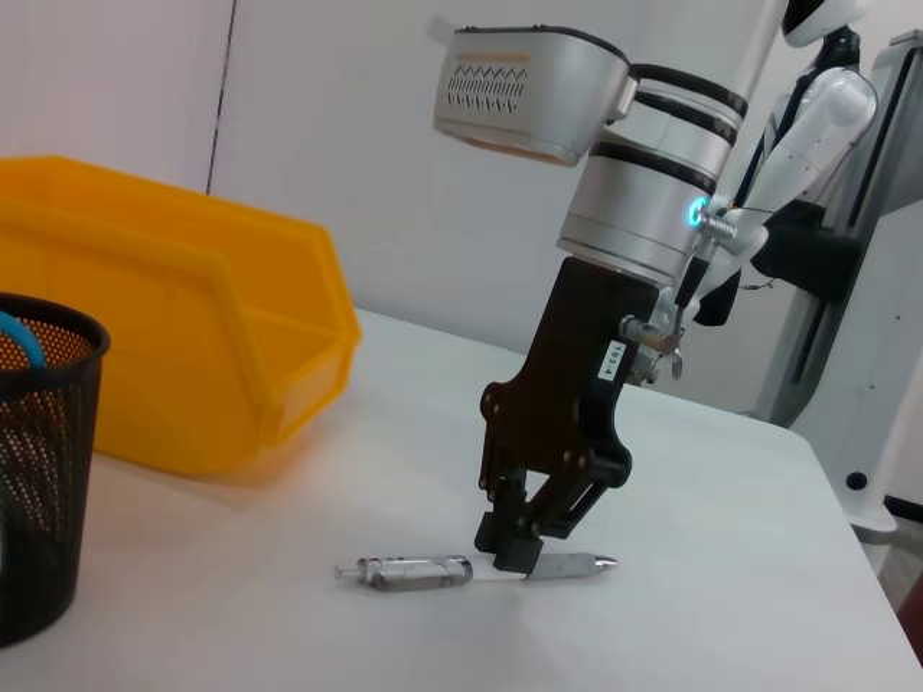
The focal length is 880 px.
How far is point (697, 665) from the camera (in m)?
0.393
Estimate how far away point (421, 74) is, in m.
0.796
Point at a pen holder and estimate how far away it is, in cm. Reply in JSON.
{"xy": [46, 402], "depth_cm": 29.1}
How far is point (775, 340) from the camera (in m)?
2.499
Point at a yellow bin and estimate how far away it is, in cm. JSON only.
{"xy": [219, 299], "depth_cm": 39.8}
